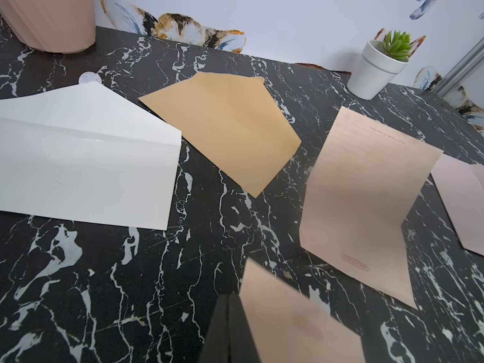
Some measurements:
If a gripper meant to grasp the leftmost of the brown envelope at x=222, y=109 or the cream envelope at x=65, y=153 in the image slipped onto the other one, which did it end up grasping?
The brown envelope
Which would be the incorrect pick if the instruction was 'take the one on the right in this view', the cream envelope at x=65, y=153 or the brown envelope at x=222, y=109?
The cream envelope
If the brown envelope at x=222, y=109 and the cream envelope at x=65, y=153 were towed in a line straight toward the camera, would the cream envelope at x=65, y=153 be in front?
Yes
